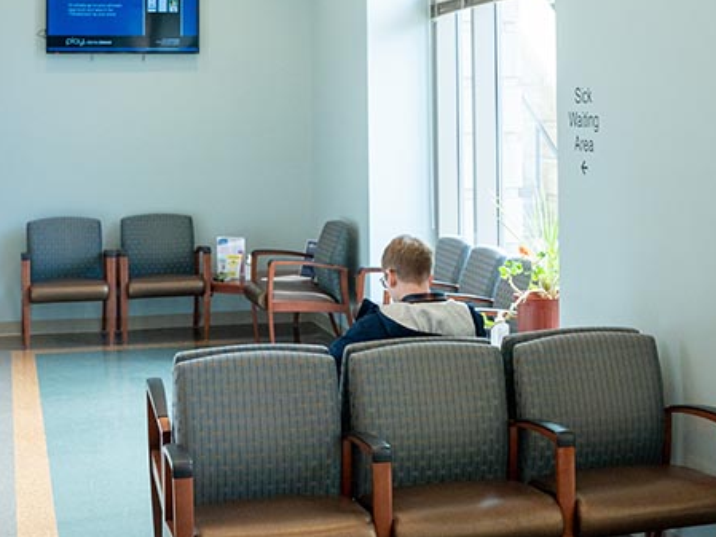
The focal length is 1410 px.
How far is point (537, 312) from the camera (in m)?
6.547
